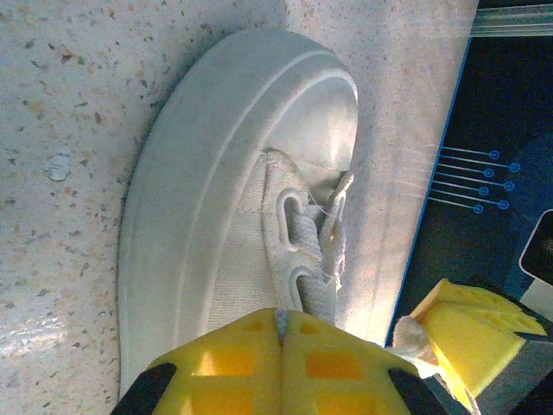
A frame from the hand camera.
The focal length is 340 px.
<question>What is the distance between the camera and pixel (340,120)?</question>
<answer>5.5 in</answer>
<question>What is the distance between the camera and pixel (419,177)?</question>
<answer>21.7 in</answer>
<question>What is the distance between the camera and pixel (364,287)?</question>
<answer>17.2 in</answer>
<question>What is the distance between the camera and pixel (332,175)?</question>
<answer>5.7 in</answer>
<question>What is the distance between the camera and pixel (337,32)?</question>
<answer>8.7 in</answer>
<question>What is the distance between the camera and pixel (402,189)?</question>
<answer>18.7 in</answer>
